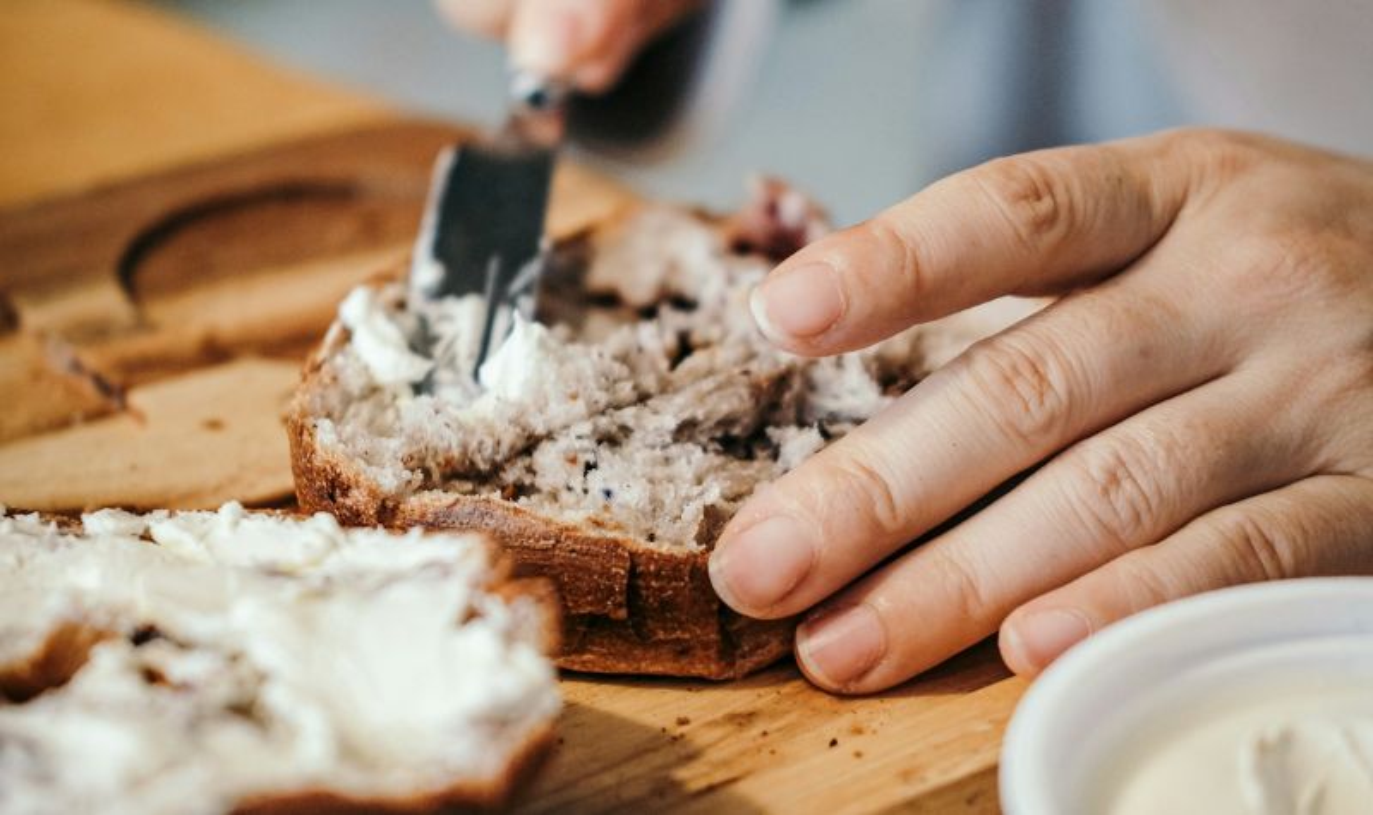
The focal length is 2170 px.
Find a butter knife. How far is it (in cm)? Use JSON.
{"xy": [493, 217], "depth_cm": 40.9}
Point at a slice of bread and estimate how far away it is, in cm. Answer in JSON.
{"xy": [598, 424], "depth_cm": 35.0}
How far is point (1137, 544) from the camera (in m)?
0.332
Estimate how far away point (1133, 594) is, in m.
0.322
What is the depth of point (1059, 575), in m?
0.329
